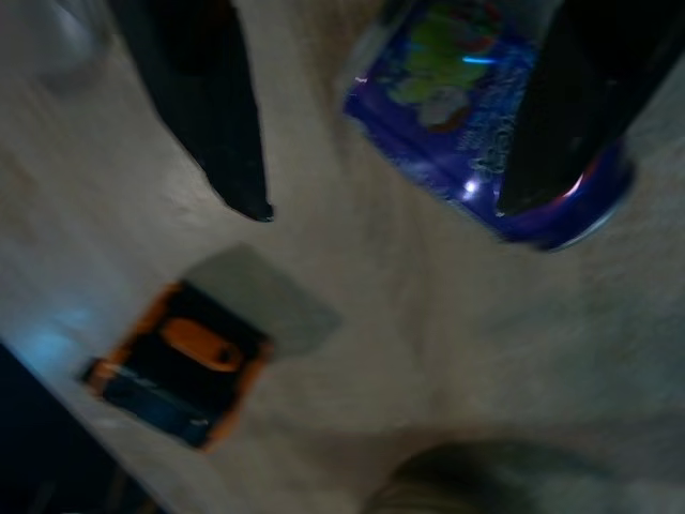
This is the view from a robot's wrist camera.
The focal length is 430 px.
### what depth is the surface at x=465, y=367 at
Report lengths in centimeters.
Estimated at 26.0 cm.

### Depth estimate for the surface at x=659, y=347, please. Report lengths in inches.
Around 8.6 in.

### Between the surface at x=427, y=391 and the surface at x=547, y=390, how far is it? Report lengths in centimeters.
Just about 7.3 cm.

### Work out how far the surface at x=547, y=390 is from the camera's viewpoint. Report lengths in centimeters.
Estimated at 25.4 cm.

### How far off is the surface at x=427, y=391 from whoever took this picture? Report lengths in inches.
Close to 11.1 in.

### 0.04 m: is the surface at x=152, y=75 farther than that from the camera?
yes

